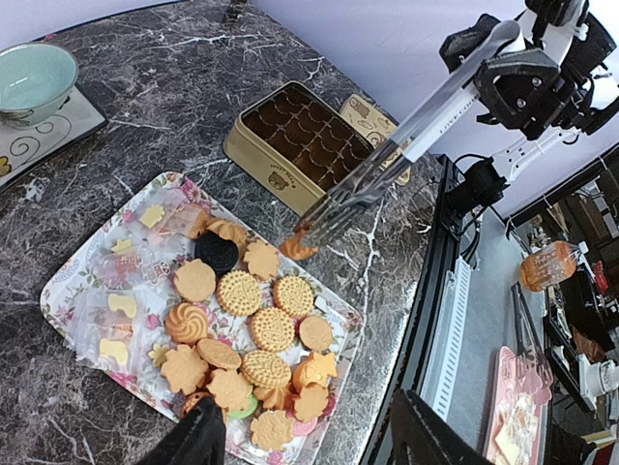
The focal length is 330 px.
required lateral move for the floral tray @ [73, 278] ... left
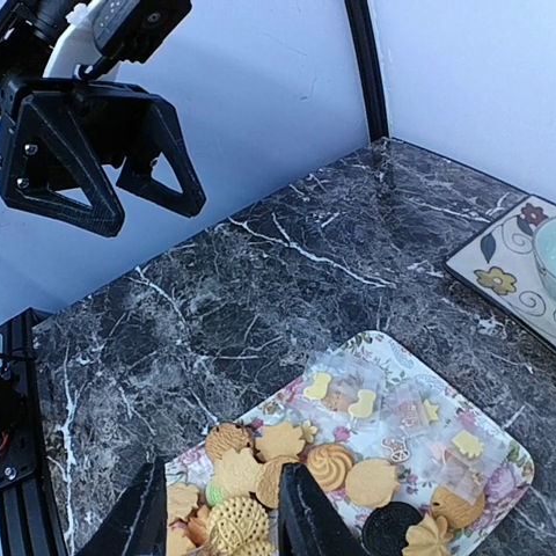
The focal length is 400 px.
required lateral move for the floral tray @ [506, 485] ... right
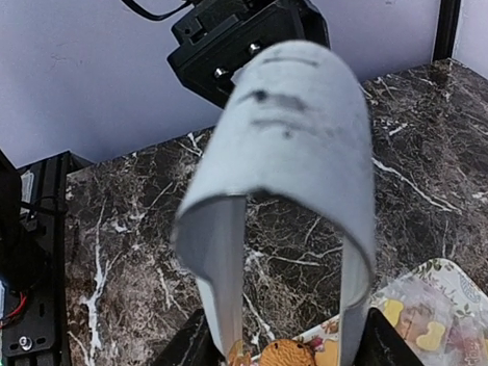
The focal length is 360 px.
required lateral move for the floral tray @ [479, 354] ... right
